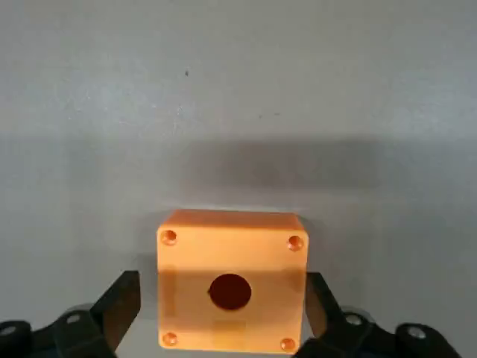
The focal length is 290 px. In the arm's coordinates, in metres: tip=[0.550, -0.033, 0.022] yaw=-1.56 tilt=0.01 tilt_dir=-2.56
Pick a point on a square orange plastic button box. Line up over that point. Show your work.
Square orange plastic button box: at (232, 266)
Going straight down, the gripper lands at: (224, 275)
Offset right in the image ~ 0.005 m
Offset up in the image ~ 0.009 m
Image right, in the arm's axes = (cos(yaw), sin(yaw)) = (cos(-1.56), sin(-1.56)) = (0.011, -1.000)
Image up, in the arm's axes = (-sin(yaw), cos(yaw)) = (1.000, 0.011)
Move = offset right * image right + offset up * image up = 0.005 * (0.011, -1.000) + 0.009 * (1.000, 0.011) = (0.009, -0.005) m
Target = tip + move = (0.550, -0.033) + (0.009, -0.005) = (0.559, -0.038) m
Distance to move = sqrt(0.009**2 + (-0.005)**2) = 0.010 m
Already lined up (within 0.02 m)? 0.010 < 0.02, so yes
